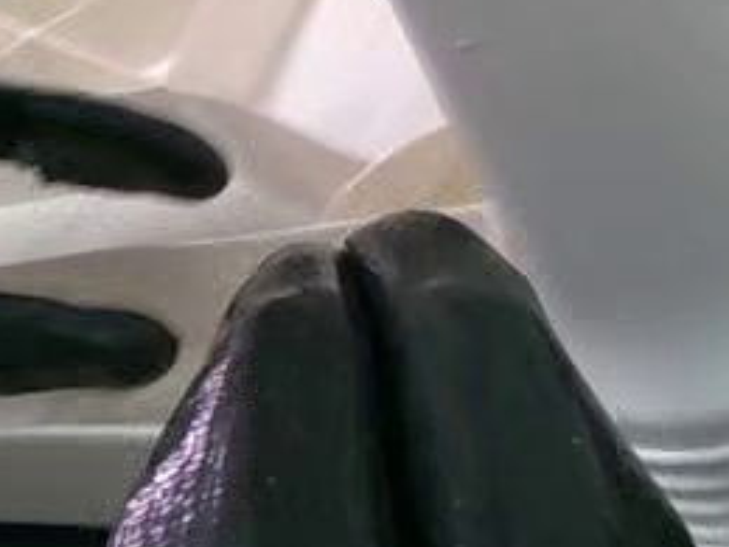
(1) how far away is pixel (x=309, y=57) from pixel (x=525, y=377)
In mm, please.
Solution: 294
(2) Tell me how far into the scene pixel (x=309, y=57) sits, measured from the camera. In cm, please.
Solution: 35
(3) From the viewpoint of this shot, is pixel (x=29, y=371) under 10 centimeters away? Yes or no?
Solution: No.
